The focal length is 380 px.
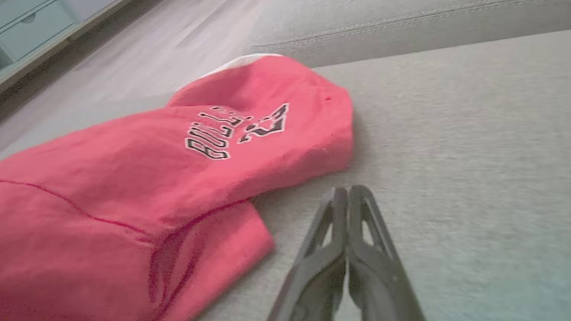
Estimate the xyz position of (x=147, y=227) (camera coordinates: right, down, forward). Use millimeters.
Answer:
(-56, 28, 164)

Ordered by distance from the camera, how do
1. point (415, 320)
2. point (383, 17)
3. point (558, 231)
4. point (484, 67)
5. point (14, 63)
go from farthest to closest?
point (14, 63), point (383, 17), point (484, 67), point (558, 231), point (415, 320)

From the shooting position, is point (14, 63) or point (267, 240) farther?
point (14, 63)

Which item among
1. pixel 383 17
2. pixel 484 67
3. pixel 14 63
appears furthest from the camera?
pixel 14 63

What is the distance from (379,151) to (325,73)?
139 mm

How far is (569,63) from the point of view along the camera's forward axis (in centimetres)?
19.0

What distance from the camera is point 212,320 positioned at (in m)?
0.154

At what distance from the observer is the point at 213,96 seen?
0.268 metres

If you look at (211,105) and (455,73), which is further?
(211,105)

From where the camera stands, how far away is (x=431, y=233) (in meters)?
0.140

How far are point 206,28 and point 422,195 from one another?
1.918 meters

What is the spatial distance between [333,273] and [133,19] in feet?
9.681

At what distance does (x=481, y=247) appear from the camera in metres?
0.127

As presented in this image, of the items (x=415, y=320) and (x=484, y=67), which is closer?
(x=415, y=320)

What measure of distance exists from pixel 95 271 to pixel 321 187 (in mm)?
96

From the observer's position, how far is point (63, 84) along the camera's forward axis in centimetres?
209.8

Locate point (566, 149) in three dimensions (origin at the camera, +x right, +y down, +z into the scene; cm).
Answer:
(11.8, -0.5, 14.3)

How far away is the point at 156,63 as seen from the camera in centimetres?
177.1

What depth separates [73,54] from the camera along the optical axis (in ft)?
8.278

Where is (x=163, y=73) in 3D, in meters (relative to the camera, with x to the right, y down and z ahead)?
(-0.493, -0.357, 1.643)

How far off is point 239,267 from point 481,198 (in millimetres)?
103

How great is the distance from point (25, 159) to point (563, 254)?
22.2cm

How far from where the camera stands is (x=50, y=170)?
6.68 inches
